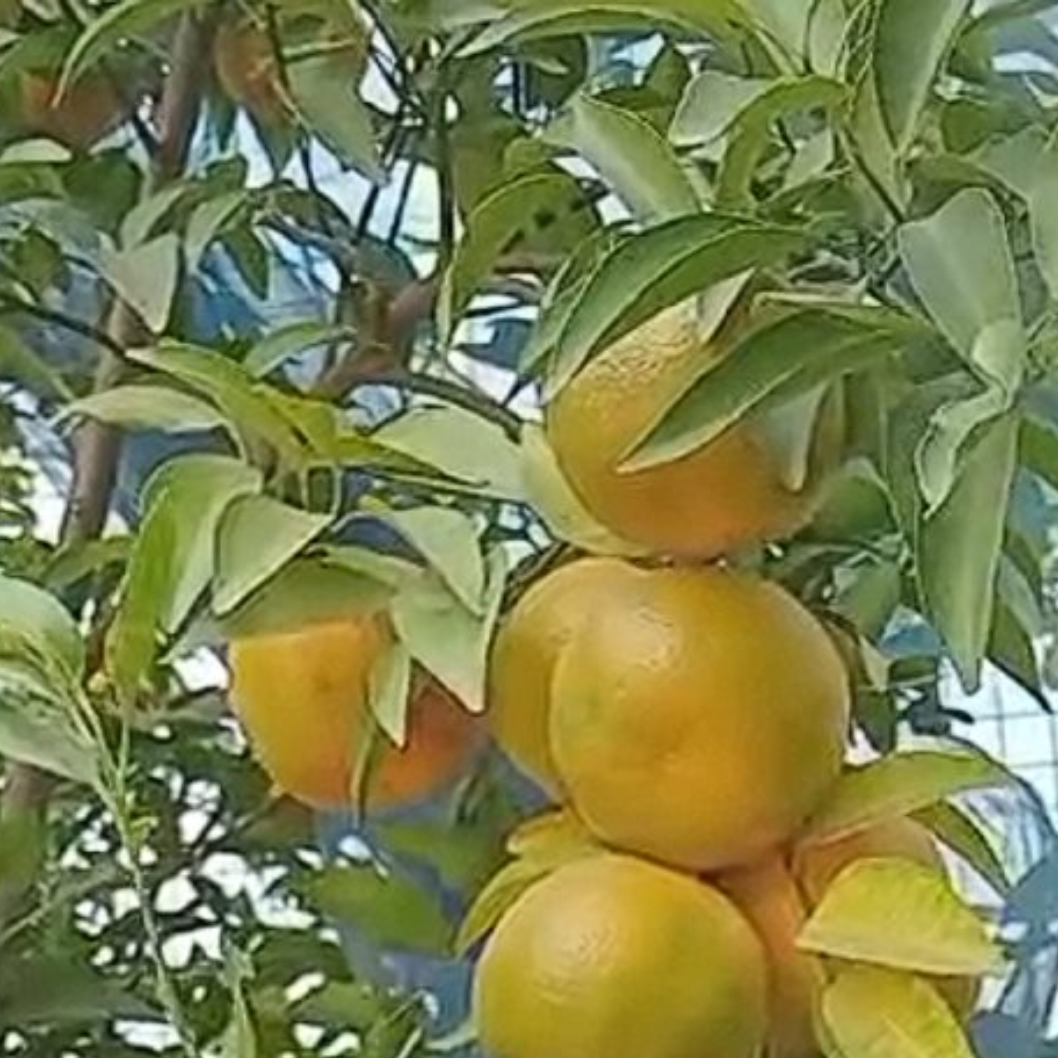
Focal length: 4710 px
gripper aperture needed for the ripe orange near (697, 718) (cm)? 6.9 centimetres.
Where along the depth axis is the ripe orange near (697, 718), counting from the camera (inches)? 41.0 inches.
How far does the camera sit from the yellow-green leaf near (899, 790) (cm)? 105.7 centimetres.
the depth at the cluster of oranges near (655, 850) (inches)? 42.1 inches.
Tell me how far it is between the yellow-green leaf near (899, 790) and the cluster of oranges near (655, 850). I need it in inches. 2.3 inches.
